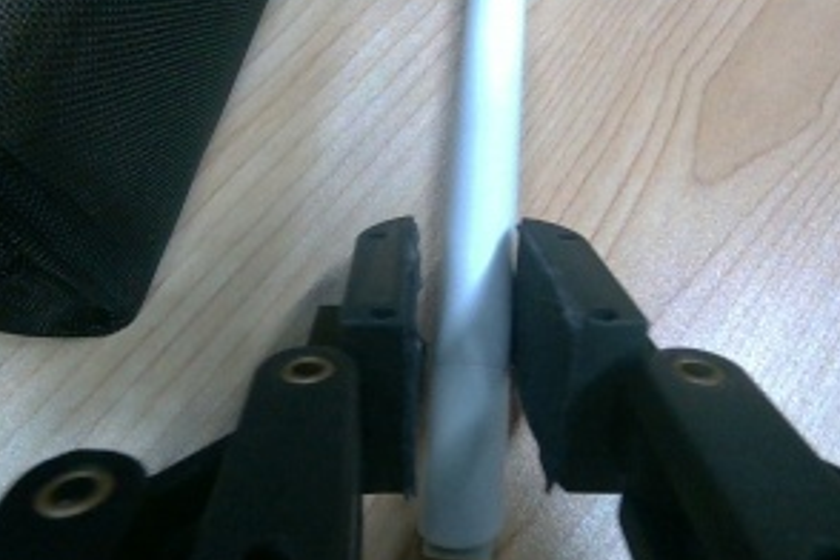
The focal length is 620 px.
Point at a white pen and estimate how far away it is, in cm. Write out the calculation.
Pixel: (484, 198)
Edges: (446, 234), (512, 238)
Span in the image = √((512 − 446)² + (238 − 234)²) = 66 px
Actual span ≈ 1.0 cm
Depth = focal length × actual span ÷ span in the image = 620 × 1.0 ÷ 66 = 9.4 cm
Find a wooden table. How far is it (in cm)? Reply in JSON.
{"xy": [804, 127], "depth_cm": 13.0}
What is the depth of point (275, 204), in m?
0.120
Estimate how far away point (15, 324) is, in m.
0.094
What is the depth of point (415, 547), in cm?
8.8
